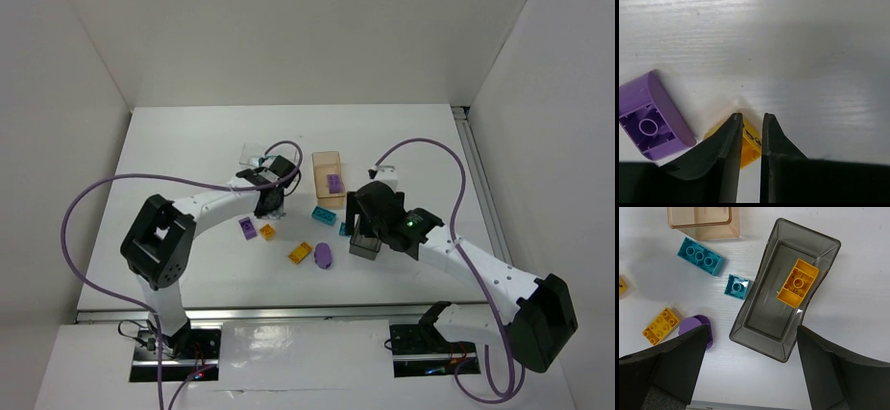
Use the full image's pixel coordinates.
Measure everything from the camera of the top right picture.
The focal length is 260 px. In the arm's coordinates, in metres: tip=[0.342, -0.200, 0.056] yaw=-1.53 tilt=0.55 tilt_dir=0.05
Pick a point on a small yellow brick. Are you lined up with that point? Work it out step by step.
Small yellow brick: at (749, 143)
Where the gripper would land: (749, 95)
Gap right in the picture ≈ 0.001 m
Gap up in the picture ≈ -0.030 m
Picture right, in the arm's axes = (cos(yaw), sin(yaw)) = (cos(-1.53), sin(-1.53)) = (0.041, -0.999)
Picture up, in the arm's axes = (-sin(yaw), cos(yaw)) = (0.999, 0.041)
Move = gap right × picture right + gap up × picture up = 0.001 × (0.041, -0.999) + (-0.030) × (0.999, 0.041) = (-0.030, -0.002) m
Target = tip + move = (0.342, -0.200) + (-0.030, -0.002) = (0.312, -0.202) m
Length of the move = √((-0.030)² + (-0.002)²) = 0.030 m
Lined up (within 0.02 m)? 0.030 ≥ 0.02, so no
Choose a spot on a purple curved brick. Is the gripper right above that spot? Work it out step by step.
Purple curved brick: at (650, 125)
Where the gripper would land: (749, 95)
Gap right in the picture ≈ -0.068 m
Gap up in the picture ≈ -0.018 m
Picture right, in the arm's axes = (cos(yaw), sin(yaw)) = (cos(-1.53), sin(-1.53)) = (0.041, -0.999)
Picture up, in the arm's axes = (-sin(yaw), cos(yaw)) = (0.999, 0.041)
Move = gap right × picture right + gap up × picture up = -0.068 × (0.041, -0.999) + (-0.018) × (0.999, 0.041) = (-0.021, 0.067) m
Target = tip + move = (0.342, -0.200) + (-0.021, 0.067) = (0.321, -0.133) m
Length of the move = √((-0.021)² + 0.067²) = 0.070 m
Lined up (within 0.02 m)? 0.070 ≥ 0.02, so no
